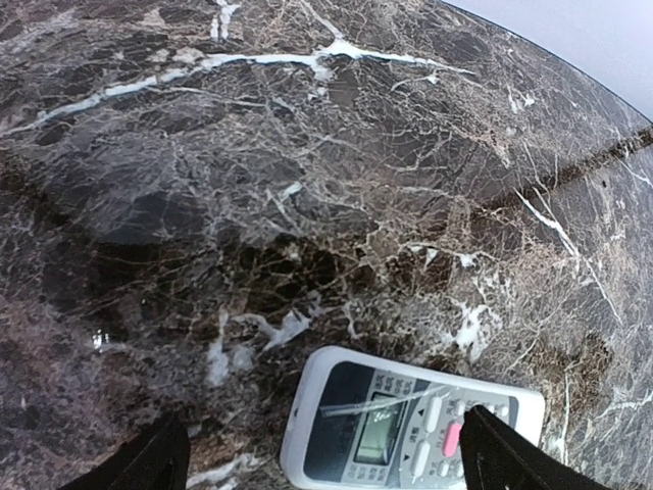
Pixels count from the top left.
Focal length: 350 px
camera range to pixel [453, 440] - 12.0 cm
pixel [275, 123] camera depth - 14.8 cm
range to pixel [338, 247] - 14.4 cm
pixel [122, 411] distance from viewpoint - 10.2 cm
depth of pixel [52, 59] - 11.9 cm
